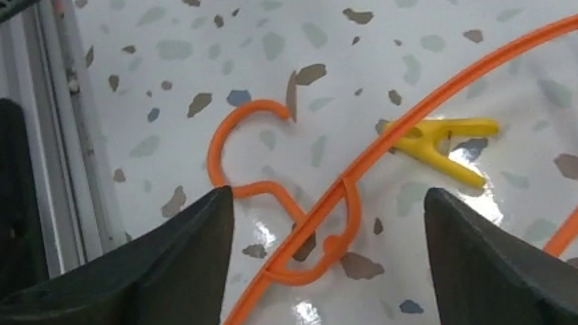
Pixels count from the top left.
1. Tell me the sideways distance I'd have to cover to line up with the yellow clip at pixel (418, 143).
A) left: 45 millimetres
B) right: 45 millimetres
B) right: 45 millimetres
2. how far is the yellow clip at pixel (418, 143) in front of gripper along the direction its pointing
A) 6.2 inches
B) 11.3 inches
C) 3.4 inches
C) 3.4 inches
